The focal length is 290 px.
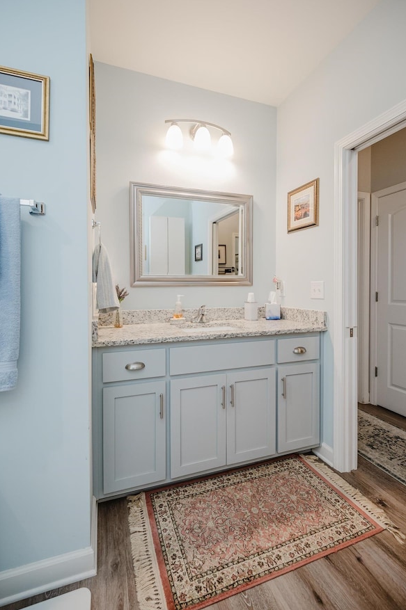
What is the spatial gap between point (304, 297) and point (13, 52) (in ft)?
6.65

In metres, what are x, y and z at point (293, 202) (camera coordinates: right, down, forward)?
(0.70, -0.80, 2.28)

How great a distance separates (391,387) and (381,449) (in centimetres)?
81

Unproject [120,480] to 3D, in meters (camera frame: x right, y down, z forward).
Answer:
(-0.43, 0.92, 1.55)

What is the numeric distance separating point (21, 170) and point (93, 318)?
87 centimetres

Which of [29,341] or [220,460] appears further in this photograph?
[220,460]

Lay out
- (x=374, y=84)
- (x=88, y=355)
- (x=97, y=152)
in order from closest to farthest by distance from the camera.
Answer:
(x=88, y=355)
(x=374, y=84)
(x=97, y=152)

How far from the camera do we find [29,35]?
1046 mm

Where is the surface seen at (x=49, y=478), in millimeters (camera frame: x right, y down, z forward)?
(-596, 671, 1138)

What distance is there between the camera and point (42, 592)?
113 centimetres

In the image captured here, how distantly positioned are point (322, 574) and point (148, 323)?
1.57 metres

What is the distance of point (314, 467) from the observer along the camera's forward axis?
6.33 ft

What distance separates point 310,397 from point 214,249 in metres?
1.28

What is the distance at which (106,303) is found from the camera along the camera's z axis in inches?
65.1

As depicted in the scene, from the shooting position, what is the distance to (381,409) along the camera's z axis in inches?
111

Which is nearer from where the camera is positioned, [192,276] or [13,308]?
[13,308]

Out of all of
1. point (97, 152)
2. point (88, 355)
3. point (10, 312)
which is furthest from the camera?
point (97, 152)

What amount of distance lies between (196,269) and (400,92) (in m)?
1.53

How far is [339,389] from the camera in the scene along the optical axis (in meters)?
1.89

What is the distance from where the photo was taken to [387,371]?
9.08 feet

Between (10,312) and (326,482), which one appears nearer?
(10,312)

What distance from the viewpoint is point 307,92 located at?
83.1 inches

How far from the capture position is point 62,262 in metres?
1.13
